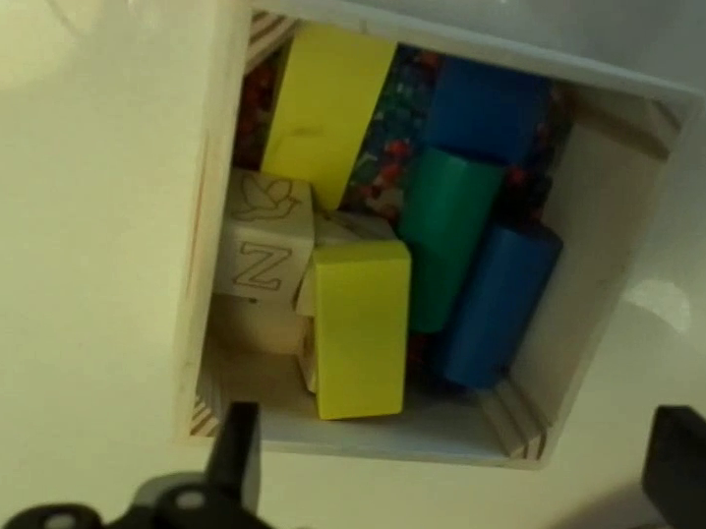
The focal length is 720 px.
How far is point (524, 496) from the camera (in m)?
0.346
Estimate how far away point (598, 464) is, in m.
0.344
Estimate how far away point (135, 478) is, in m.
0.302
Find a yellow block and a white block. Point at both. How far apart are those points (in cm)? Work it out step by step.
Yellow block: pixel (339, 59), depth ~ 21.1 cm
White block: pixel (269, 231), depth ~ 21.8 cm
Offset in the image plane ~ 5.3 cm
Depth offset = 21.8 - 21.1 = 0.7 cm
Distance = sqrt(offset in the image plane**2 + depth offset**2) = sqrt(5.3**2 + 0.7**2) = 5.3 cm
